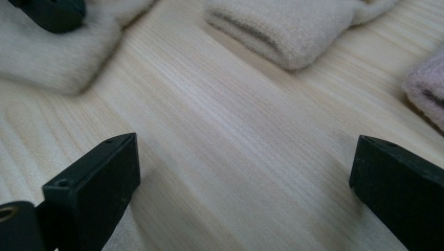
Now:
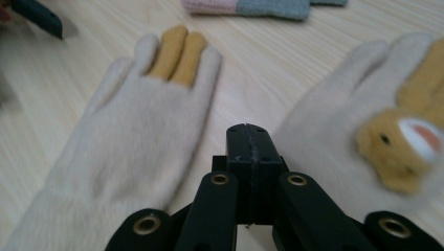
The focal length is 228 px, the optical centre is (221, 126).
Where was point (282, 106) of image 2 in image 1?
out of view
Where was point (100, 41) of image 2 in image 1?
out of view
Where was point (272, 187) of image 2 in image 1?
on the gripper
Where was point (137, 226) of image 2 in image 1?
on the gripper
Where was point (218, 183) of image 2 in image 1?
on the gripper
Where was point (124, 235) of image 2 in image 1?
on the gripper
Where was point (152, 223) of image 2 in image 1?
on the gripper
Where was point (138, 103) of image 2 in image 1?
out of view
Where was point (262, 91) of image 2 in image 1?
out of view
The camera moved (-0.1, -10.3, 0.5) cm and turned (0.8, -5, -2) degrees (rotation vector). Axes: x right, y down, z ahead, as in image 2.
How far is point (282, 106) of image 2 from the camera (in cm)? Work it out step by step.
Same point in image 1: out of view, so can't triangulate
Depth by eye: about 16.6 cm
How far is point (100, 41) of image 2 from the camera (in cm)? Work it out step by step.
Same point in image 1: out of view, so can't triangulate
Depth by eye: about 21.6 cm
